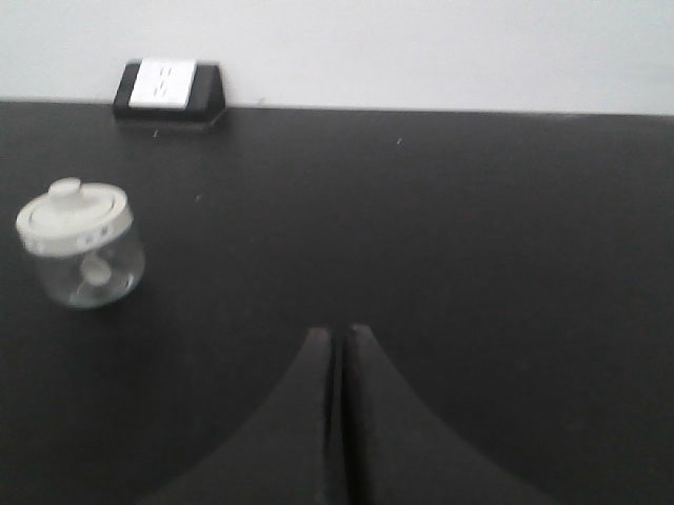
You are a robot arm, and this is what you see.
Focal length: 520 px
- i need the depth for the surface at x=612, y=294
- Somewhere near 44.3 cm.
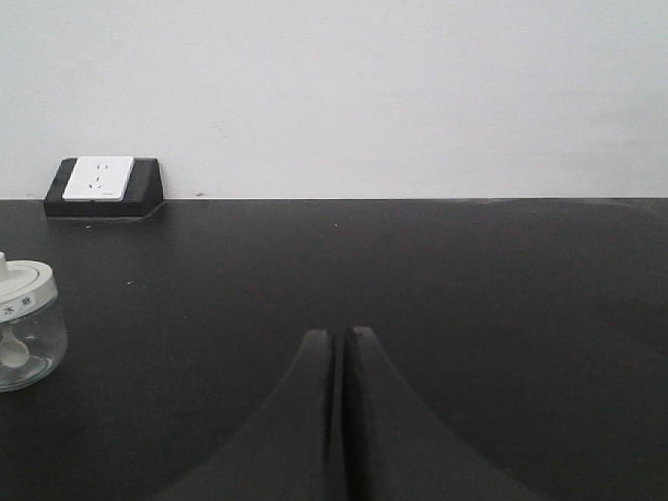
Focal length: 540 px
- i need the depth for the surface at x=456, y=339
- Somewhere near 48.4 cm.
